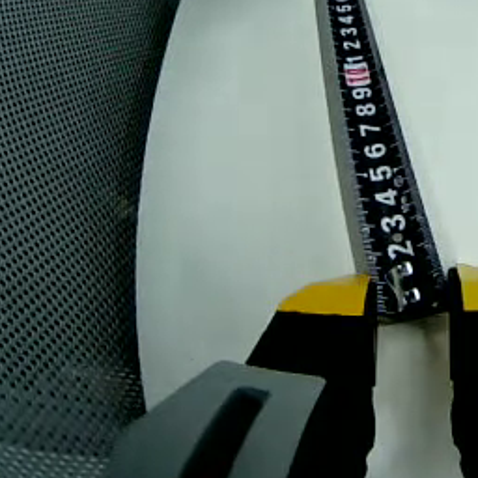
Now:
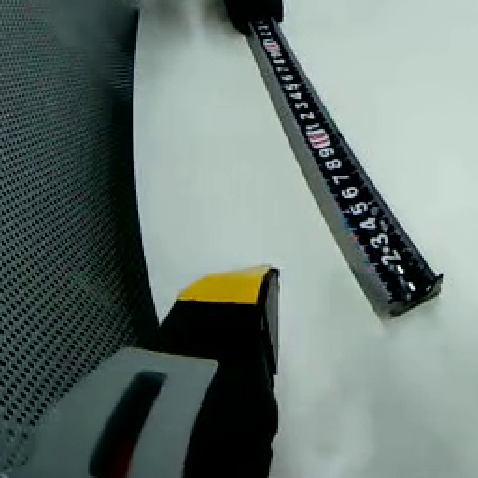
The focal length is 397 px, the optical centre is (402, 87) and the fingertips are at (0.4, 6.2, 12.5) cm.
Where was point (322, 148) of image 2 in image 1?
[357, 87]
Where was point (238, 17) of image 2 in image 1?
out of view
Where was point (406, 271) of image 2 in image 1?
[415, 272]
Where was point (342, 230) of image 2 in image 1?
[352, 195]
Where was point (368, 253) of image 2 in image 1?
[373, 236]
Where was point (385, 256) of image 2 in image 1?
[394, 246]
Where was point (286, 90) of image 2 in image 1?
[335, 13]
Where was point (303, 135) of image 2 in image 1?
[339, 68]
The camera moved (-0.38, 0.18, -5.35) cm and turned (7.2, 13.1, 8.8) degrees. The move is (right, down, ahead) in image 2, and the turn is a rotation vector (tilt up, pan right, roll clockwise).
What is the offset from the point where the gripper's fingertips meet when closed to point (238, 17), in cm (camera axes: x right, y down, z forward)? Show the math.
In image 1: out of view, so can't triangulate
Depth ~ 29.9 cm
Right of the camera ~ -13.3 cm
Down from the camera ~ -5.7 cm
Offset = (right, down, depth) - fingertips = (-13.3, -5.7, 29.9) - (0.4, 6.2, 12.5) = (-13.7, -11.9, 17.4) cm
If I closed now, would that point be between the fingertips? no
